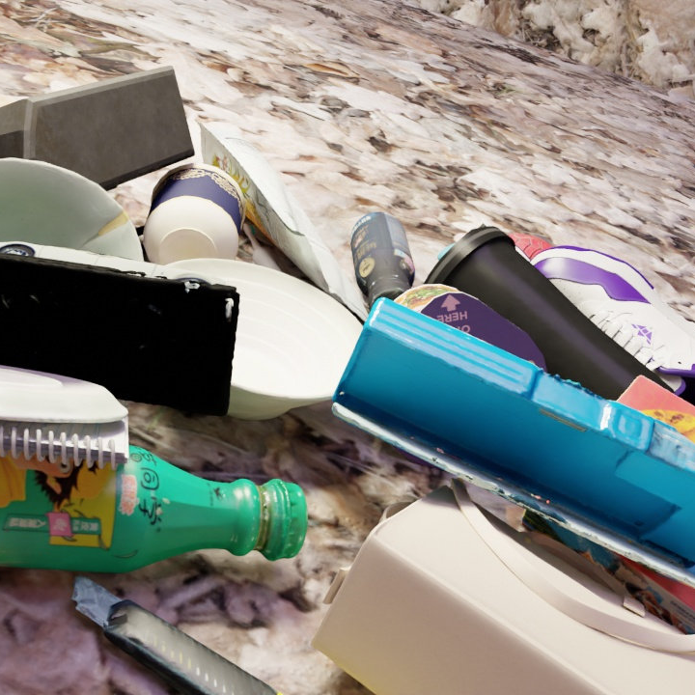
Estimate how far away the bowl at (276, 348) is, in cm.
64.5
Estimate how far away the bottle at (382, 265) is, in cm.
83.7
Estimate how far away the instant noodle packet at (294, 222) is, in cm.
83.0
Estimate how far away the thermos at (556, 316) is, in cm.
75.6
